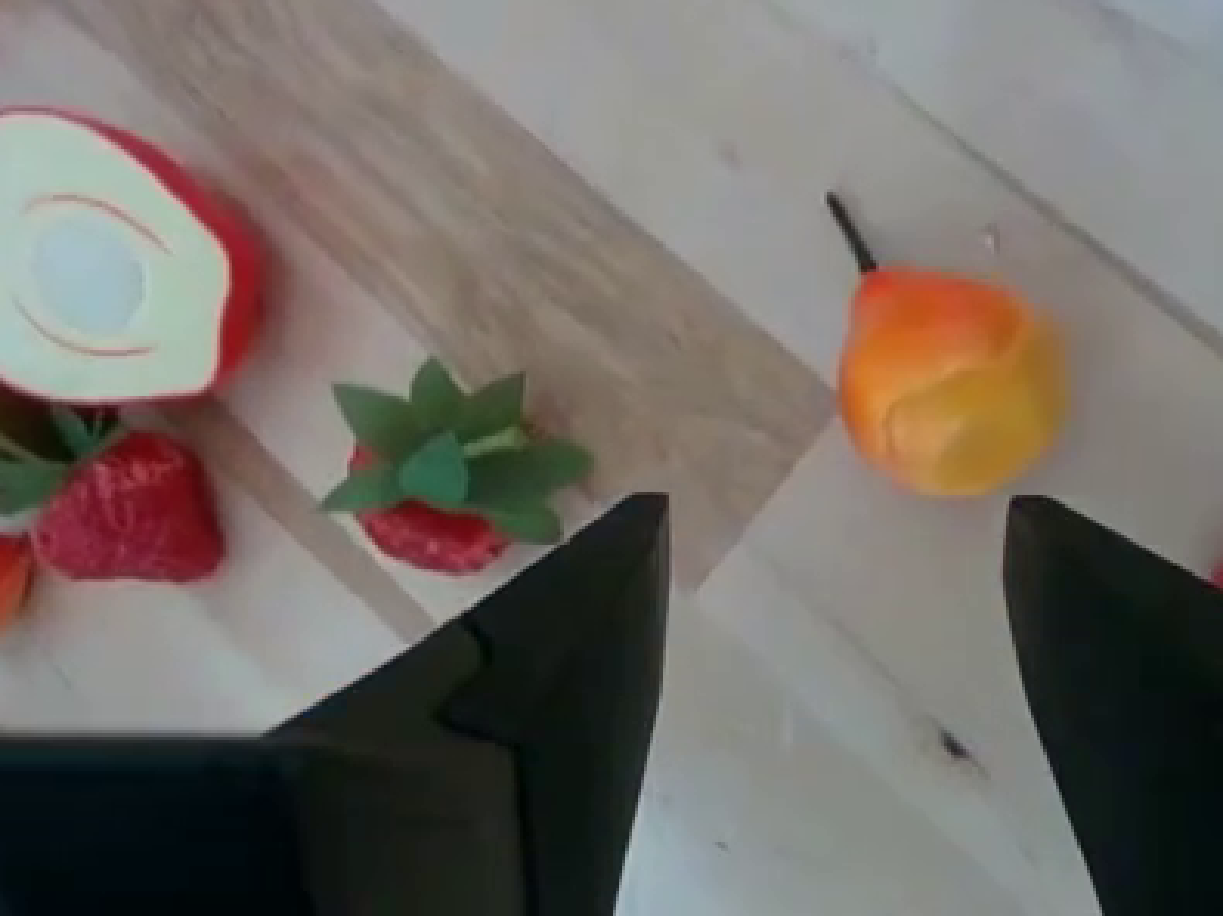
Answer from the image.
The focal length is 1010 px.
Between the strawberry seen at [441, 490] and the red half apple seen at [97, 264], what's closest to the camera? the strawberry
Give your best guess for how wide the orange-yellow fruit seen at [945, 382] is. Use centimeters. 3.1 cm
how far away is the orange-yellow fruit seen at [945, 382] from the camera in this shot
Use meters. 0.132 m
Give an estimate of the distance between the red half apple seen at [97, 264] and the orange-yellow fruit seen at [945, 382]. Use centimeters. 15.9 cm
